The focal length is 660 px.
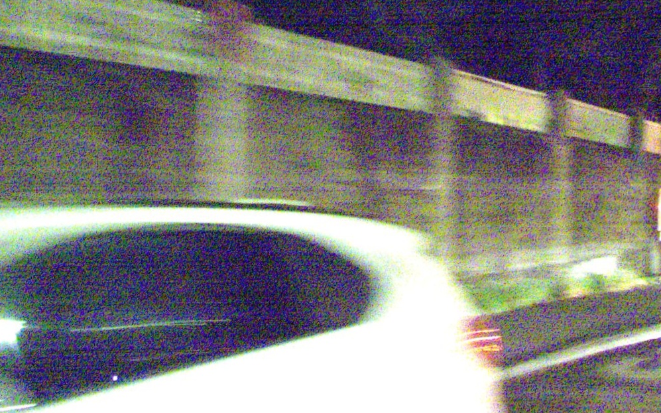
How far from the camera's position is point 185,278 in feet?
10.7

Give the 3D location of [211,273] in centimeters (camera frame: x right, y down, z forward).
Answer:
(-57, 31, 309)

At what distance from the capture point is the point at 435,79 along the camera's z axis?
938cm

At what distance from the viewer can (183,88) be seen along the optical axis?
6384mm

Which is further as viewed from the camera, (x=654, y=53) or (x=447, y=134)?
(x=654, y=53)

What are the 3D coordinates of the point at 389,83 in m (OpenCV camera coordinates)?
(0.76, -1.56, 8.82)

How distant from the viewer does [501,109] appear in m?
10.9

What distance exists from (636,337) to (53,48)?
25.5 ft

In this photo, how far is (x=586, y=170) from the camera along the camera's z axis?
12.6 m

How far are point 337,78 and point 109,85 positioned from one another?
10.3 ft

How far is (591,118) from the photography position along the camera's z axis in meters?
13.3

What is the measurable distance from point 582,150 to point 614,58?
2034 millimetres

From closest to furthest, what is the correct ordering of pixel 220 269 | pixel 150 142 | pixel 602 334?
pixel 220 269 < pixel 150 142 < pixel 602 334

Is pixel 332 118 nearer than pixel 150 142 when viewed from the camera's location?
No

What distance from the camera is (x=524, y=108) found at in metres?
11.4

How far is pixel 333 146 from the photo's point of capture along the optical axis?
782 centimetres

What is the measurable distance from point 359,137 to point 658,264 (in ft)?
32.7

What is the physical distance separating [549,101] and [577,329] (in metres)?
4.78

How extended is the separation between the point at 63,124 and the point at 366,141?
3.88 meters

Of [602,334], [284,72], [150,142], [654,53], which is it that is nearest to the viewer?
[150,142]

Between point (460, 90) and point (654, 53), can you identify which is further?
point (654, 53)

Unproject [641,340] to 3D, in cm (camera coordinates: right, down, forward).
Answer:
(398, 167, 891)

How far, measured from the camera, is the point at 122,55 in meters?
6.07
